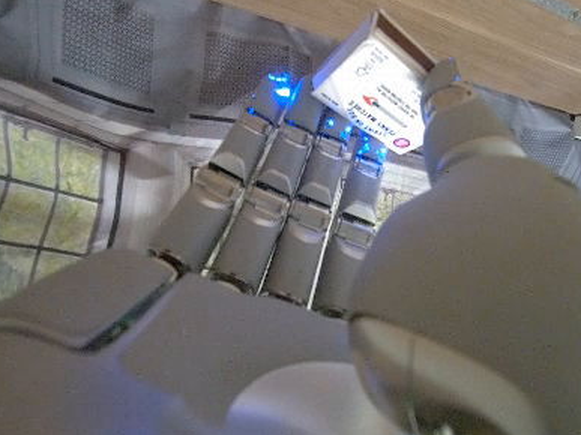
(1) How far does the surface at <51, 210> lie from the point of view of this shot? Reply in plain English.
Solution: Its depth is about 18.1 inches.
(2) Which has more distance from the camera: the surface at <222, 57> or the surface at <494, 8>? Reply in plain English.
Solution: Farther: the surface at <222, 57>
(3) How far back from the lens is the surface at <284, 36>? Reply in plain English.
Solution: Depth: 20.8 inches.
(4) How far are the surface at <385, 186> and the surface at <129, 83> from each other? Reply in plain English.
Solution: Somewhere around 16.3 inches.
